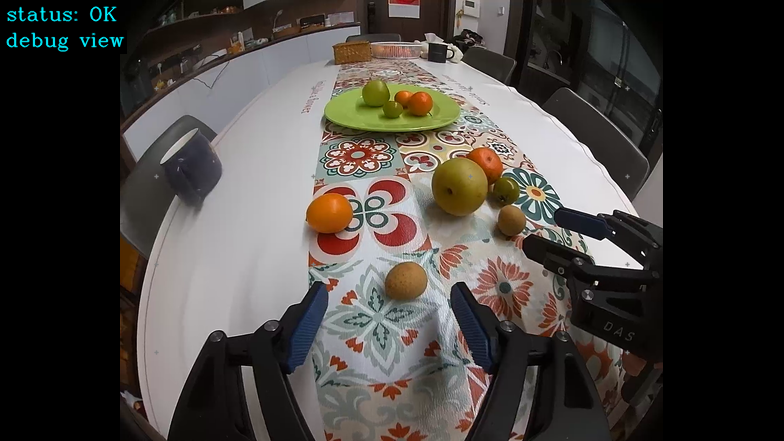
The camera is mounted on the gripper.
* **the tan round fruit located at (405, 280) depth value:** 125 millimetres.
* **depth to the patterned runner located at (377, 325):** 130 millimetres.
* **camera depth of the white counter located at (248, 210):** 191 millimetres.
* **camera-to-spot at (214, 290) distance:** 138 millimetres.
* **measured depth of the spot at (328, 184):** 207 millimetres.
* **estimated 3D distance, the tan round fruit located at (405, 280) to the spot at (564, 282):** 154 millimetres.
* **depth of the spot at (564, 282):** 138 millimetres.
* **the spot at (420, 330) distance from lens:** 128 millimetres.
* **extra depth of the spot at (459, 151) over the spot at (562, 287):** 105 millimetres.
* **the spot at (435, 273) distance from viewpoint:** 151 millimetres.
